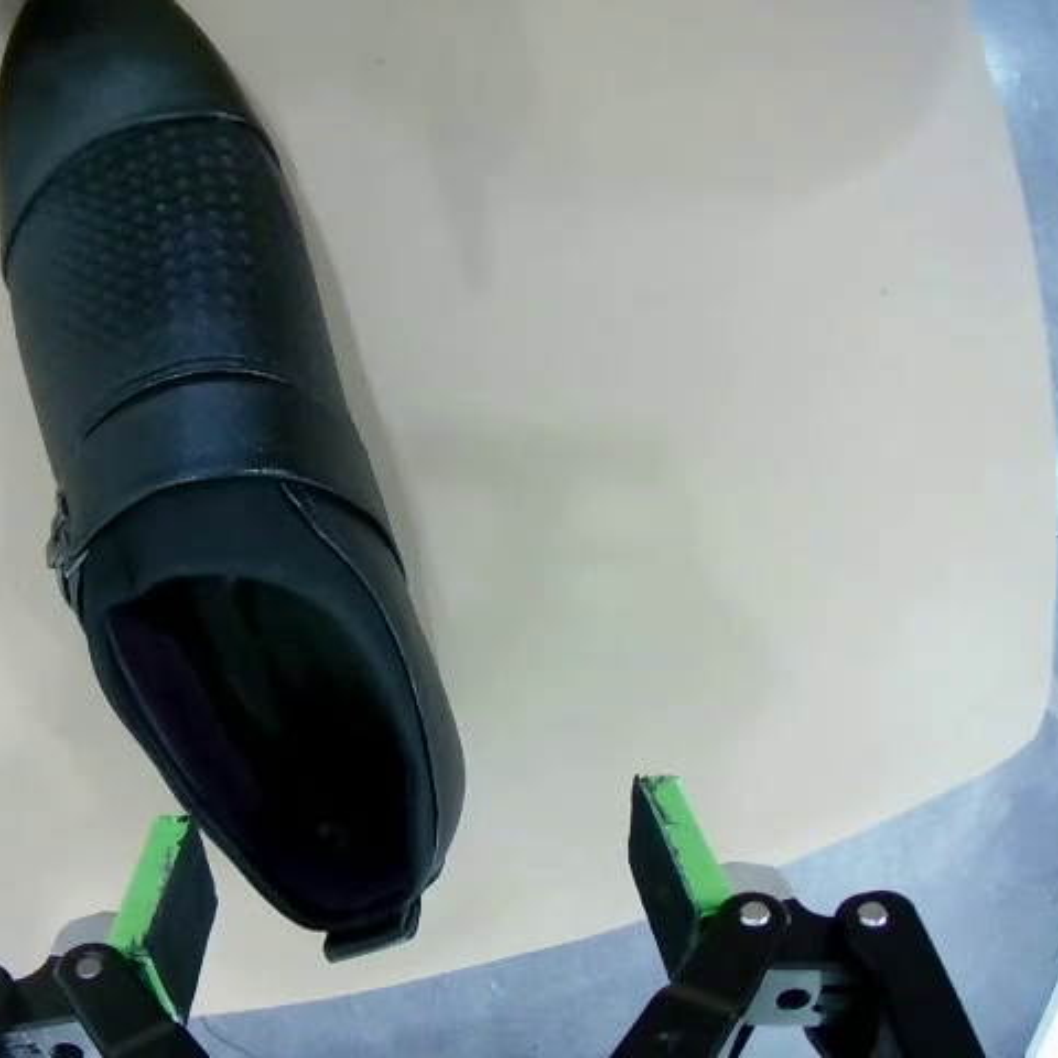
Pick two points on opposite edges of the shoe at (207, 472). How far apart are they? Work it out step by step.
Actual span ≈ 7.0 cm
Endpoints: (56, 519), (353, 428)
Span in pixels = √((353 − 56)² + (519 − 428)²) = 311 px
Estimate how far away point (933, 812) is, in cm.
139.7
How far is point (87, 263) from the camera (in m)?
0.169
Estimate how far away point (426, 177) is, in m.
0.218
